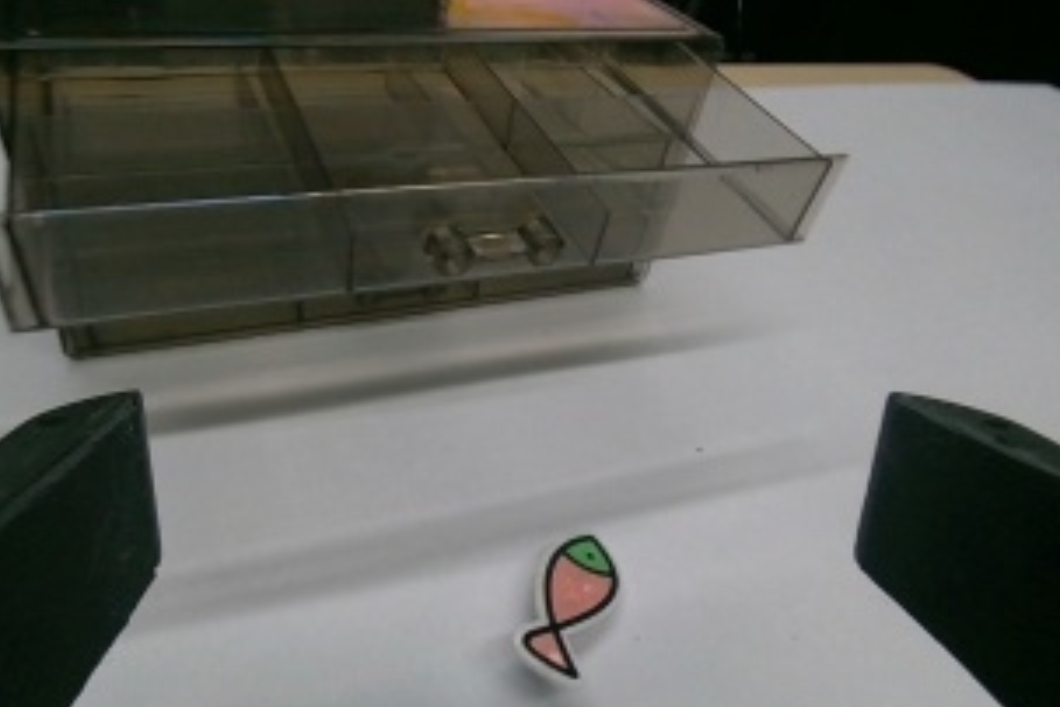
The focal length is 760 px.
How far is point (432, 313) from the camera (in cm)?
30.4
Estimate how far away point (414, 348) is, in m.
0.29
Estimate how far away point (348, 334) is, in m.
0.29
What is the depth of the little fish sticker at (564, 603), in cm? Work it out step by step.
Real span ~ 1.8 cm
Endpoints: (535, 590), (596, 618)
Apparent span = sqrt((596 - 535)**2 + (618 - 590)**2) = 67 px
Depth = focal length * real span / apparent span = 760 * 1.8 / 67 = 20.4 cm
